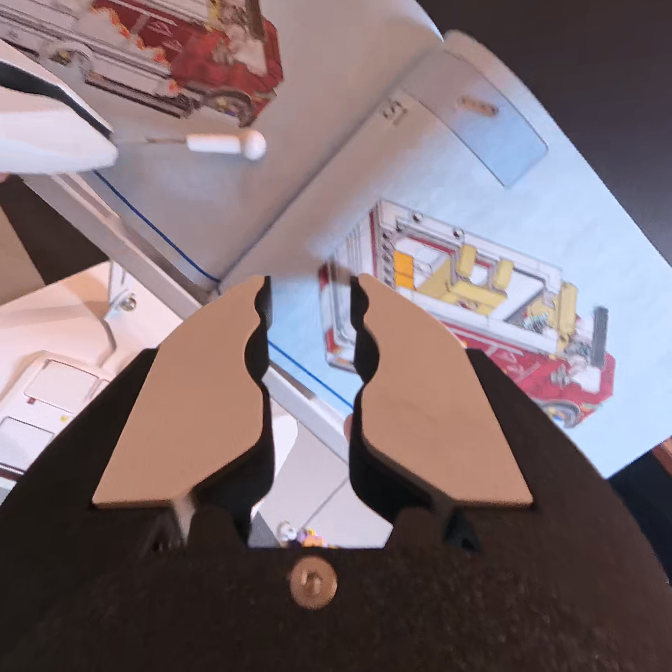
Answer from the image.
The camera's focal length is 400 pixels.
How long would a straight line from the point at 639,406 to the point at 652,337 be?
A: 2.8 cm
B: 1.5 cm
A
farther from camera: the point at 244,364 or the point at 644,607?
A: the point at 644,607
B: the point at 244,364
B
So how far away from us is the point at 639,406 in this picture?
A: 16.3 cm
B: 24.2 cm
A
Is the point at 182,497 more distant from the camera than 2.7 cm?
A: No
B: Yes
B
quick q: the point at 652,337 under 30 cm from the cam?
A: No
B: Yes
B
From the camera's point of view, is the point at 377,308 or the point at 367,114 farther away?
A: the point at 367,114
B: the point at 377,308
A
